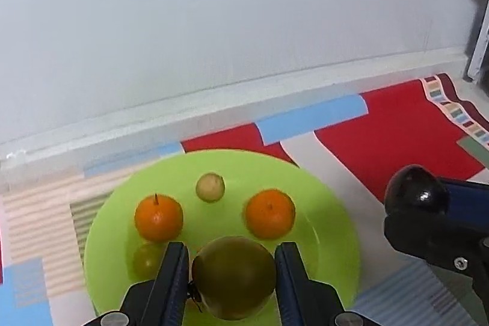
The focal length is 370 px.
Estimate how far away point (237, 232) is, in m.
0.306
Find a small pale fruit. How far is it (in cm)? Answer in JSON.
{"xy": [209, 186], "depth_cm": 32.0}
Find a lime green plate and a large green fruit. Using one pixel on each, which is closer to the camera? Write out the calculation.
Lime green plate: at (331, 232), depth ≈ 29.3 cm
Large green fruit: at (234, 286), depth ≈ 10.6 cm
Comparison: 10.6 < 29.3
Closer: large green fruit
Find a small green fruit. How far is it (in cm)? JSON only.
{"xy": [147, 259], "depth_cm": 26.1}
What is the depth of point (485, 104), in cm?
49.5
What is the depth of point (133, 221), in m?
0.300
